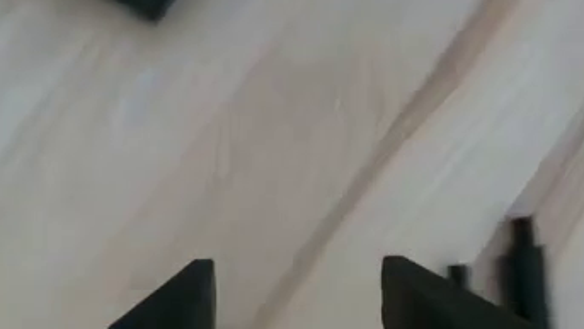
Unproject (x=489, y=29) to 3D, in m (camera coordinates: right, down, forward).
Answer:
(0.064, -0.044, 0.188)

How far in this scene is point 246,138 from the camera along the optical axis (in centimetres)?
17.1

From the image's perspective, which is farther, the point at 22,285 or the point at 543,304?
the point at 543,304

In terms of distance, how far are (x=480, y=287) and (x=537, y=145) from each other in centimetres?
5.0

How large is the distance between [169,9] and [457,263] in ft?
0.40

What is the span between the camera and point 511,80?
0.19 metres

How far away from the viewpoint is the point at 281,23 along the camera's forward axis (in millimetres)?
177

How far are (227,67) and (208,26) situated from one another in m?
0.01

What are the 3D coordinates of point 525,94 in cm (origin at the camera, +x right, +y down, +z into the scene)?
(7.5, -2.3, 18.8)

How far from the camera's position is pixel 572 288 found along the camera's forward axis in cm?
18.4

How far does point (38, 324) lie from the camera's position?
15.6 centimetres

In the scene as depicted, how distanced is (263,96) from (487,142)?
0.243ft

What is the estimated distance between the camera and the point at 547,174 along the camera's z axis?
0.610 ft

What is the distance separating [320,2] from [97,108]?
3.07 inches

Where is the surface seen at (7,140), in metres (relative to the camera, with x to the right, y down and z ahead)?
(-0.086, -0.007, 0.160)

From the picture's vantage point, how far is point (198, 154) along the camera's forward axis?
0.553ft

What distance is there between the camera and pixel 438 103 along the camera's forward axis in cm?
18.2

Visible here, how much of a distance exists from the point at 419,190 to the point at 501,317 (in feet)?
0.34

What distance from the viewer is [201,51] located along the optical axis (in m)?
0.17

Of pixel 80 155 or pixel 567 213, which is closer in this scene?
pixel 80 155
